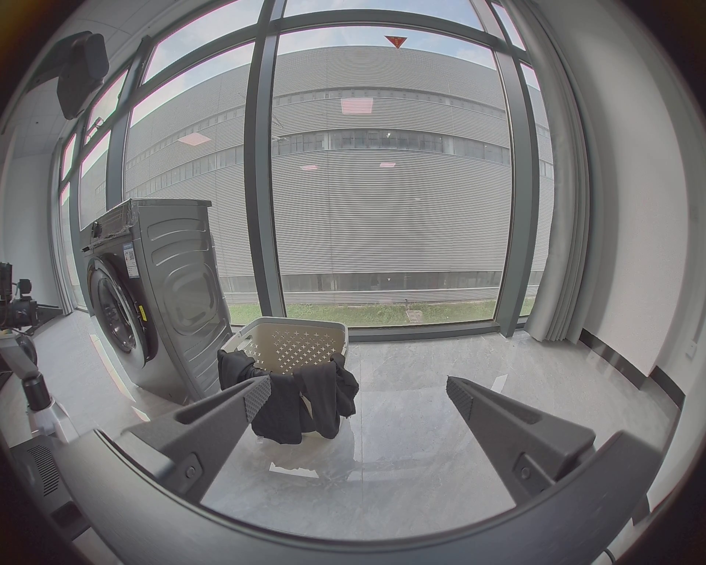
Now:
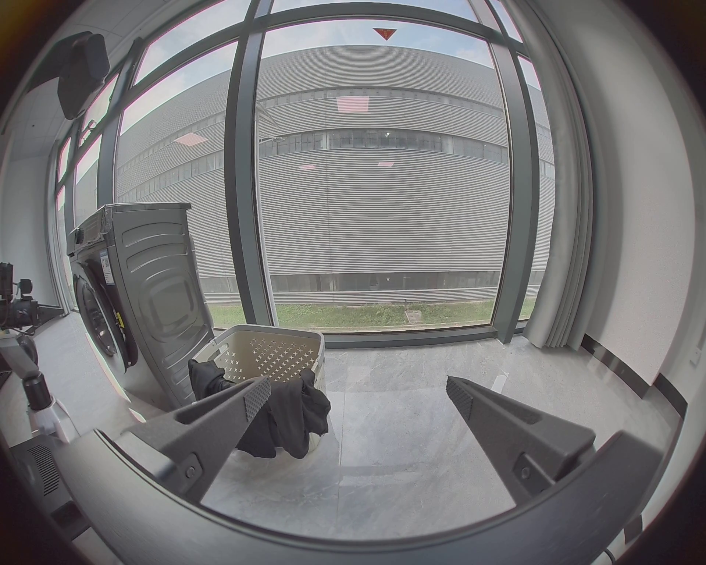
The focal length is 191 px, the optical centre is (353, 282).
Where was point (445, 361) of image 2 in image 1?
[452, 353]
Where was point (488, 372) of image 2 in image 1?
[493, 363]
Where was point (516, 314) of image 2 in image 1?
[516, 311]
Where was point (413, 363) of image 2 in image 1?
[422, 355]
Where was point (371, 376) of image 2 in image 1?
[384, 367]
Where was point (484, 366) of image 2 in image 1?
[489, 358]
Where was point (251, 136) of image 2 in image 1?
[268, 138]
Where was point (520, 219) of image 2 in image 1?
[521, 220]
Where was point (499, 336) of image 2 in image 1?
[501, 330]
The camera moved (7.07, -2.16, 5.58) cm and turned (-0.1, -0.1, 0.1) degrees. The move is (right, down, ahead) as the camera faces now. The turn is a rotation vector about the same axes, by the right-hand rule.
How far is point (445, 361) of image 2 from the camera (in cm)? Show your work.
In image 1: (452, 353)
Lens distortion: too large to triangulate
Depth by eye ≈ 90.2 cm
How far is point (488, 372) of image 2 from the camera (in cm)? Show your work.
In image 1: (493, 363)
Lens distortion: too large to triangulate
Depth by eye ≈ 77.7 cm
